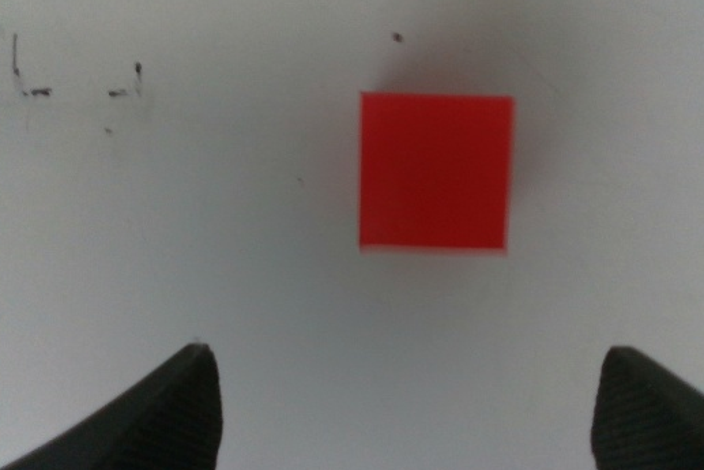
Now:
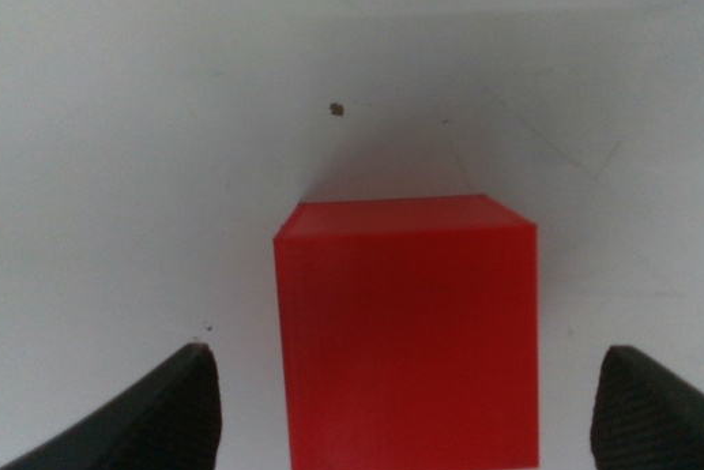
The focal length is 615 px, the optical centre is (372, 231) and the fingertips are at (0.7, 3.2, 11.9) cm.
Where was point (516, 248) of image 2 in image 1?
[503, 118]
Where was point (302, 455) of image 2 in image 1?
[369, 226]
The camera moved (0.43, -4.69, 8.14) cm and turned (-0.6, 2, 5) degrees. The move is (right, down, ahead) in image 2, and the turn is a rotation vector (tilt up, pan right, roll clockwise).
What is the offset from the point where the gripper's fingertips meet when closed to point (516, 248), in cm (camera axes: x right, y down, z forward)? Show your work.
Same point in image 1: (503, 118)
Lens distortion: small
With the camera's turn undone = (503, 118) rotated by (0.6, -2, -5) degrees = (470, 102)
Shift in y = 102 - 248 = -146 px
Pixels from centre = 102 - 231 = -129 px
Depth = (focal length · move down - pixels from centre · move ahead) / shift = (615 · (-4.69) - (-129) · 8.14) / (-146) = (-2884.35 - (-1050.06)) / (-146) = -1834.29 / (-146) = 12.6 cm
Right of the camera = (x - centre x) · depth / focal length = (516 - 372) · 12.6 / 615 = 3.0 cm
Down from the camera = (y - centre y) · depth / focal length = (248 - 231) · 12.6 / 615 = 0.3 cm
From the fingertips = (right, down, depth) - fingertips = (3.0, 0.3, 12.6) - (0.7, 3.2, 11.9) = (2.3, -2.9, 0.7) cm
Between the fingers? no
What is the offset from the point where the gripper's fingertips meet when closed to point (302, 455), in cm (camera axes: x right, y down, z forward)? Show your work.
Same point in image 1: (369, 226)
Lens distortion: small
With the camera's turn undone = (369, 226) rotated by (0.6, -2, -5) degrees = (347, 221)
Shift in y = 221 - 455 = -234 px
Pixels from centre = 221 - 231 = -10 px
Depth = (focal length · move down - pixels from centre · move ahead) / shift = (615 · (-4.69) - (-10) · 8.14) / (-234) = (-2884.35 - (-81.4)) / (-234) = -2802.95 / (-234) = 12.0 cm
Right of the camera = (x - centre x) · depth / focal length = (302 - 372) · 12.0 / 615 = -1.4 cm
Down from the camera = (y - centre y) · depth / focal length = (455 - 231) · 12.0 / 615 = 4.4 cm
From the fingertips = (right, down, depth) - fingertips = (-1.4, 4.4, 12.0) - (0.7, 3.2, 11.9) = (-2.1, 1.2, 0.1) cm
Between the fingers? maybe
